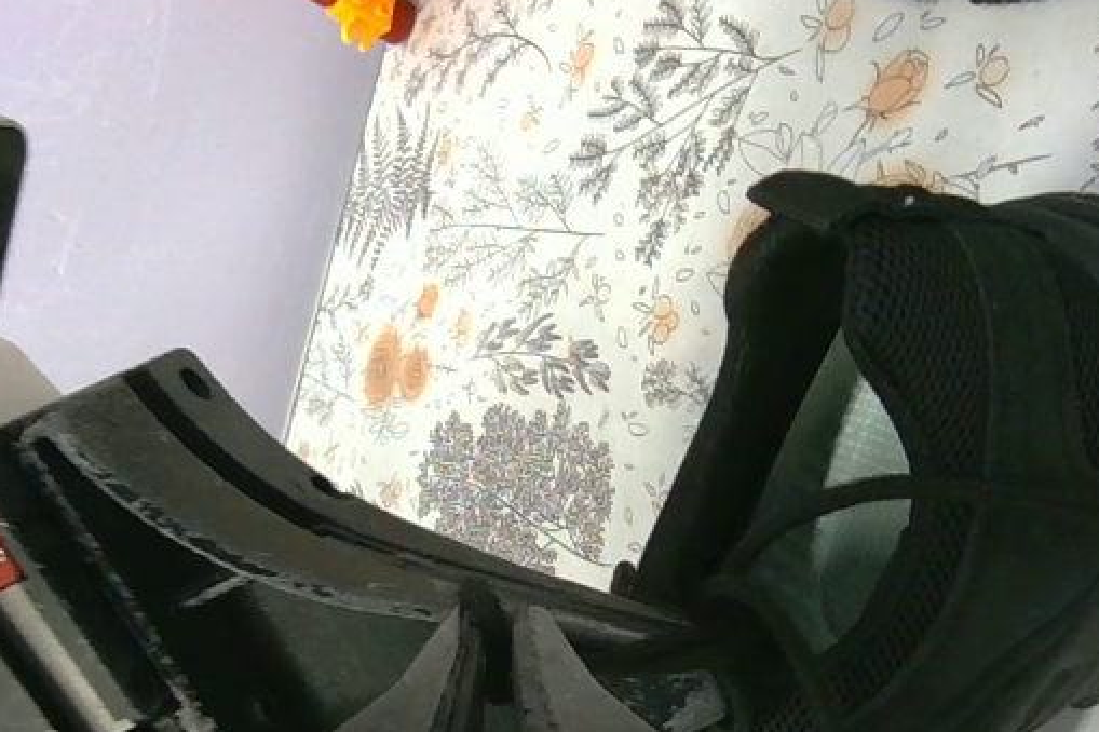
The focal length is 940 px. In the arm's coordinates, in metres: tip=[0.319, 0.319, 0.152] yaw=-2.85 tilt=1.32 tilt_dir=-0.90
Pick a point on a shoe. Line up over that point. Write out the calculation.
Shoe: pixel (1035, 357)
Going straight down, the gripper lands at: (647, 636)
Error right in the image ≈ 0.056 m
Error up in the image ≈ 0.042 m
Image right, in the arm's axes = (cos(yaw), sin(yaw)) = (cos(-2.85), sin(-2.85)) = (-0.958, -0.287)
Image up, in the arm's axes = (-sin(yaw), cos(yaw)) = (0.287, -0.958)
Move = error right × image right + error up × image up = 0.056 × (-0.958, -0.287) + 0.042 × (0.287, -0.958) = (-0.042, -0.056) m
New position = tip + move = (0.319, 0.319) + (-0.042, -0.056) = (0.277, 0.263) m
Distance to move = √((-0.042)² + (-0.056)²) = 0.070 m
Lined up before moving (within 0.02 m)? 0.070 ≥ 0.02, so no
